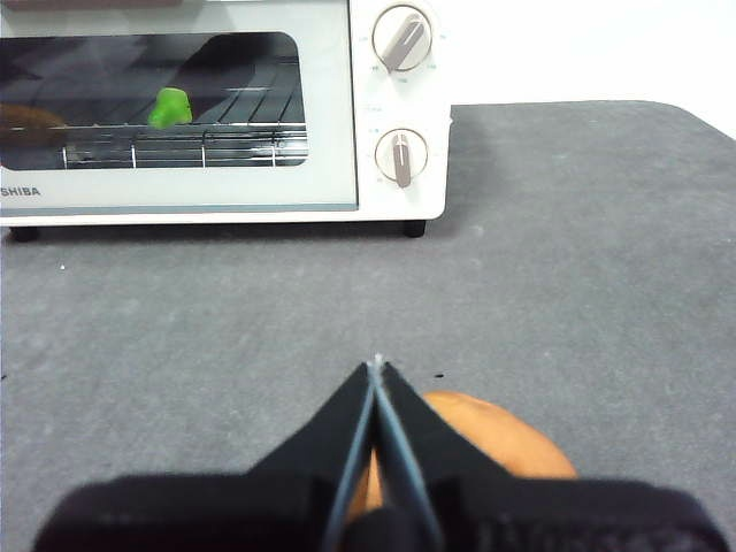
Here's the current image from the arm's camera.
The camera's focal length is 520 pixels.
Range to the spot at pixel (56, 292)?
It's roughly 36.0 cm from the lens.
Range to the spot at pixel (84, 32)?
It's roughly 31.7 cm from the lens.
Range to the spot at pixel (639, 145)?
It's roughly 58.3 cm from the lens.
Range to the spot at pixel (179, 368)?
It's roughly 29.8 cm from the lens.
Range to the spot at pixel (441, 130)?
It's roughly 35.5 cm from the lens.
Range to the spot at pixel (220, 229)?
It's roughly 43.3 cm from the lens.
